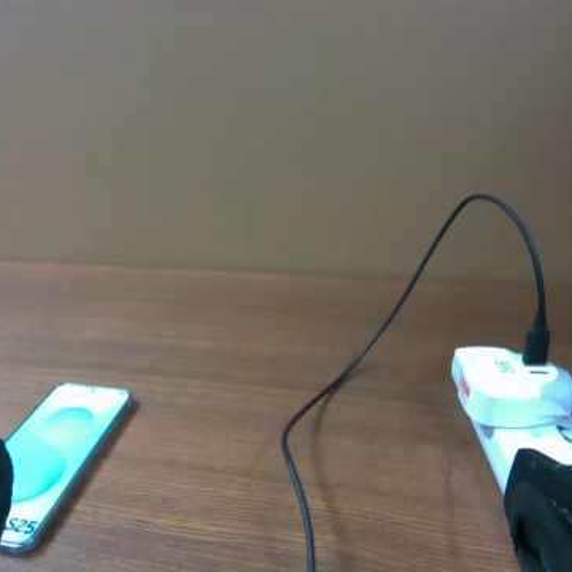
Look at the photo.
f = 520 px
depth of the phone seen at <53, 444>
36.6 centimetres

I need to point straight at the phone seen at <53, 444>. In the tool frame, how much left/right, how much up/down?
14.8 centimetres to the left, 18.4 centimetres down

